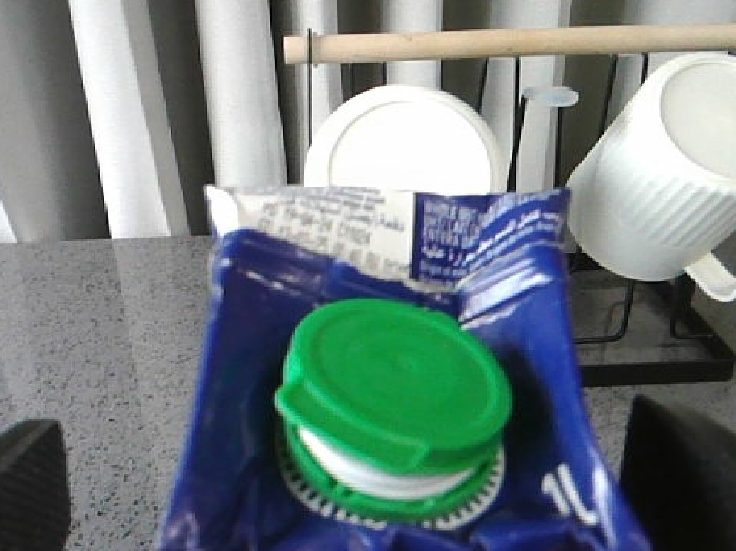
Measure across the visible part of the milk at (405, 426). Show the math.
True size: about 5.2 cm
Opposite edges: (189, 426), (590, 426)
Size in pixels = 590 - 189 = 401 px
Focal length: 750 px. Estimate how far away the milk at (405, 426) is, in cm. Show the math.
Distance from the camera = focal length * true size / size in pixels = 750 * 5.2 / 401 = 9.7 cm
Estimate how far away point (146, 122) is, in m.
0.53
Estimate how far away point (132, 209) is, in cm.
56.5
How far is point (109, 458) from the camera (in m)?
0.36
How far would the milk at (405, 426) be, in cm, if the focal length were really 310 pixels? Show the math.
Distance from the camera = focal length * true size / size in pixels = 310 * 5.2 / 401 = 4.0 cm
